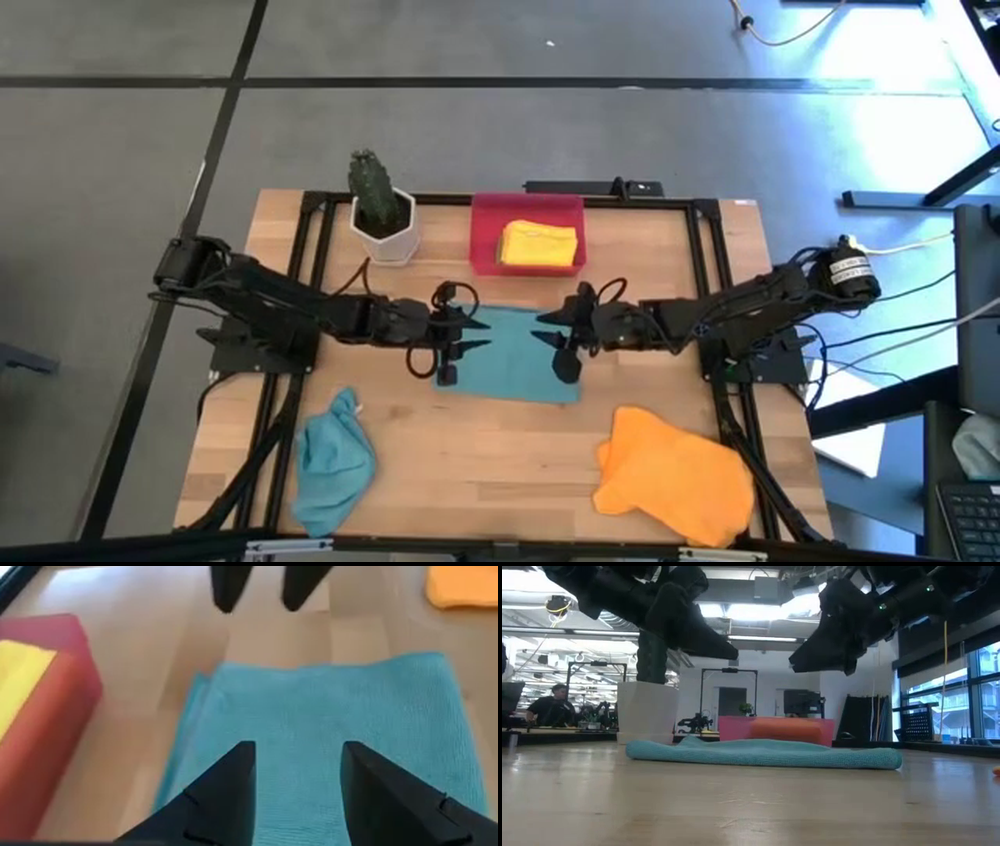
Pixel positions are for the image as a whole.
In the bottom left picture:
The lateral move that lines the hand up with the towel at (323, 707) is 35 mm right.
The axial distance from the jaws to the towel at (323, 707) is 193 mm.
